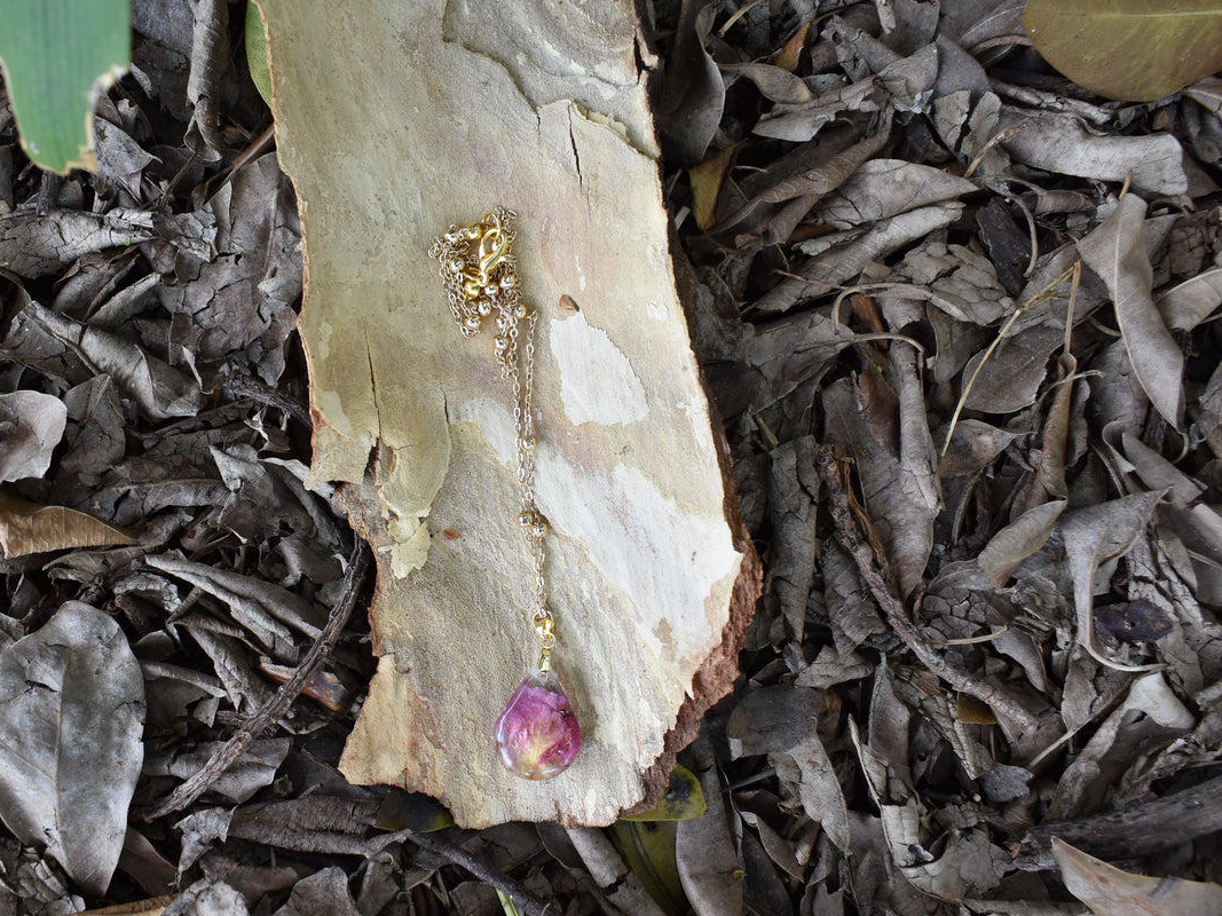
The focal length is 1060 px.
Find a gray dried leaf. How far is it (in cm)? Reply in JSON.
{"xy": [65, 741], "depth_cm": 24.1}
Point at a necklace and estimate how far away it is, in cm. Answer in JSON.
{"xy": [501, 306], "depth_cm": 24.5}
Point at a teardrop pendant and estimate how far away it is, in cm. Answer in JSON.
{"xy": [538, 728], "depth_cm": 23.6}
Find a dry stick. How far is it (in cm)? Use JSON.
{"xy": [896, 607], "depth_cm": 24.1}
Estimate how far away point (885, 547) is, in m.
0.250
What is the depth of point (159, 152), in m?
0.261
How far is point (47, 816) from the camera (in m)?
0.241
